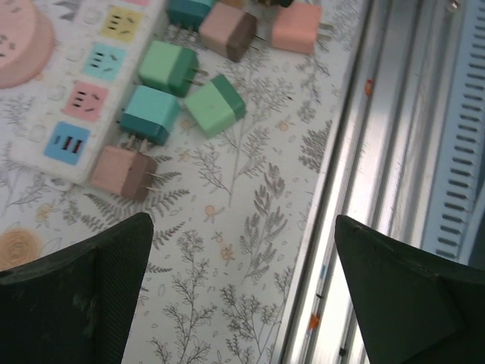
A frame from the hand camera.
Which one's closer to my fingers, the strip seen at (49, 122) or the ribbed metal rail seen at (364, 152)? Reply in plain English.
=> The ribbed metal rail.
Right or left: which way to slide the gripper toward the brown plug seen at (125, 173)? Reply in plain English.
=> That's left.
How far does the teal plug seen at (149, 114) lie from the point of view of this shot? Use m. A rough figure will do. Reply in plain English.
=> I'd estimate 0.27 m.
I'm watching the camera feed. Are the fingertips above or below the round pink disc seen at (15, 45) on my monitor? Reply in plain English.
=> The fingertips appear below the round pink disc seen at (15, 45) in the image.
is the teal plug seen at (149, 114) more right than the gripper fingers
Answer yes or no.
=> No.
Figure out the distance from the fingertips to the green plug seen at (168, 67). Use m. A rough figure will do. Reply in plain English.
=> It measures 0.19 m.
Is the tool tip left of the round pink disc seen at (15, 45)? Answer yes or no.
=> No.
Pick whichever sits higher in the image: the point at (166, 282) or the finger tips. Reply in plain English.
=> In the image, the finger tips appear higher than the point at (166, 282).
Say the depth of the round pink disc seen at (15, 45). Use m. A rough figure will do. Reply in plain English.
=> The round pink disc seen at (15, 45) sits about 0.29 m away.
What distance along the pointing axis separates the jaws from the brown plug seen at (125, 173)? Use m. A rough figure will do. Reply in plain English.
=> Around 0.09 m to go.
